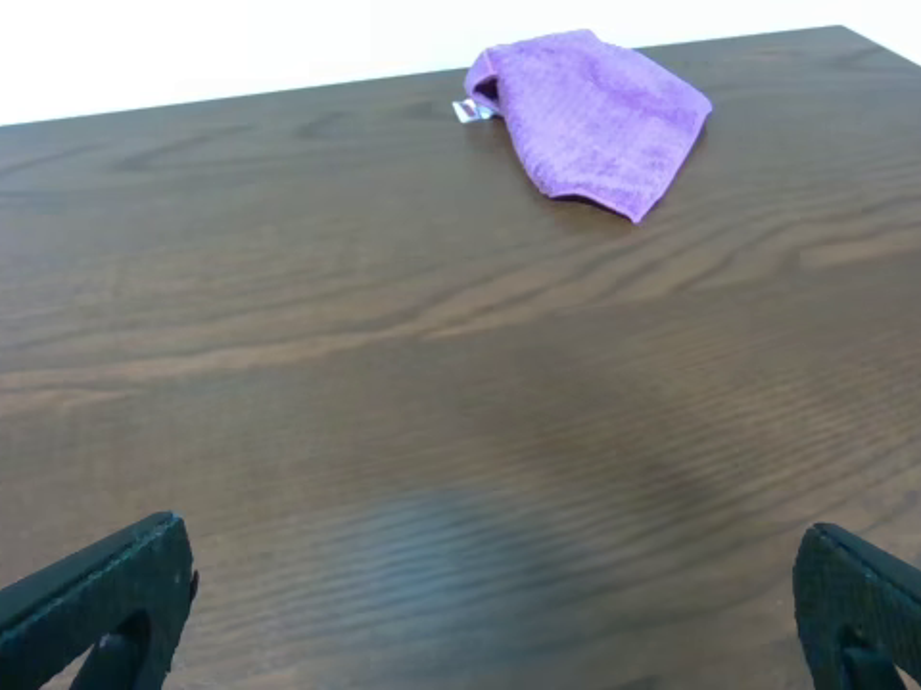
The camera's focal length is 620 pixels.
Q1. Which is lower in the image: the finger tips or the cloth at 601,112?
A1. the finger tips

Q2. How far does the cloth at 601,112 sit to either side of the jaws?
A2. 85mm to the right

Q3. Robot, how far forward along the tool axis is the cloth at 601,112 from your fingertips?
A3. 437mm

